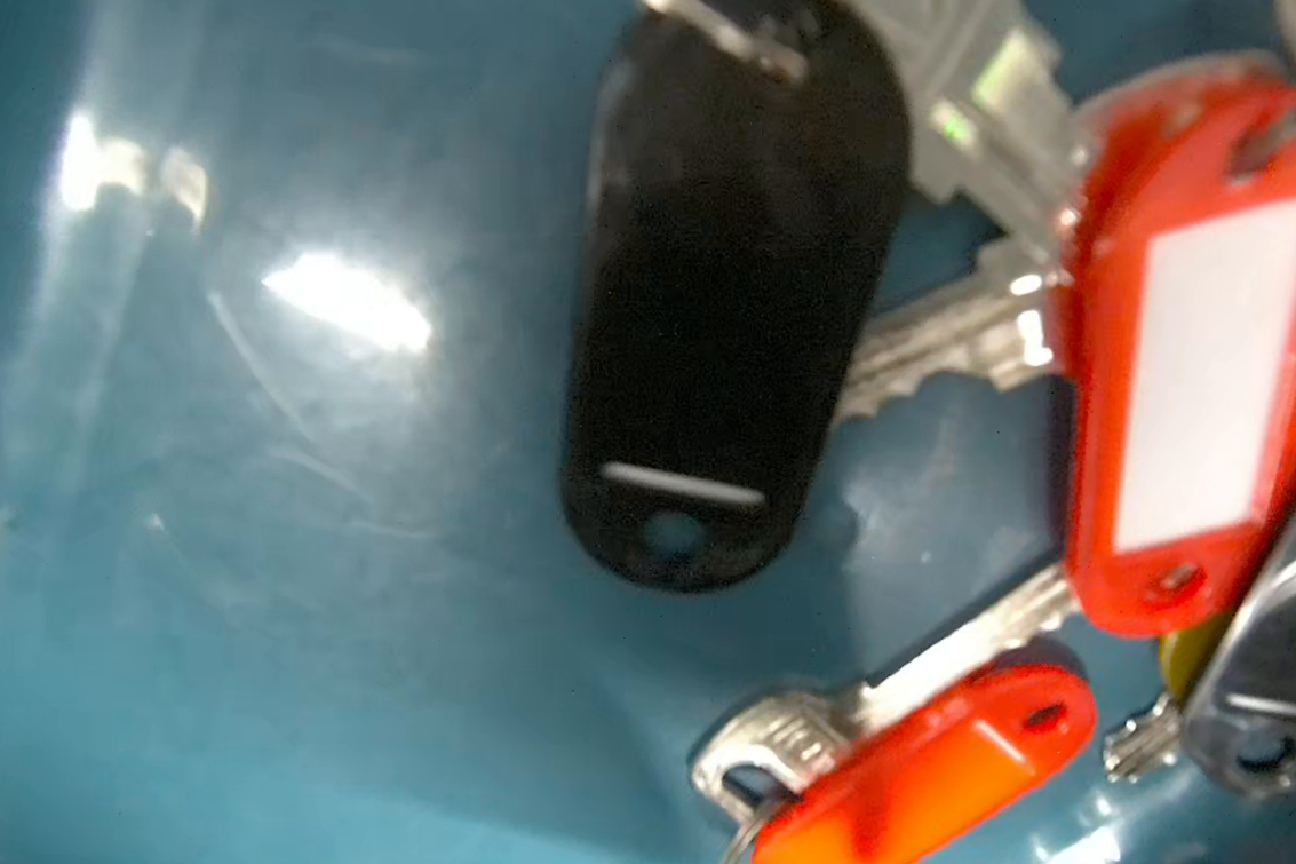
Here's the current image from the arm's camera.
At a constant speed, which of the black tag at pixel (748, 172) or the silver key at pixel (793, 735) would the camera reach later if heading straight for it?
the silver key

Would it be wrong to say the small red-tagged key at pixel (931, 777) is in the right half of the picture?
no

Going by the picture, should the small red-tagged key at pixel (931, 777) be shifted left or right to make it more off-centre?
right

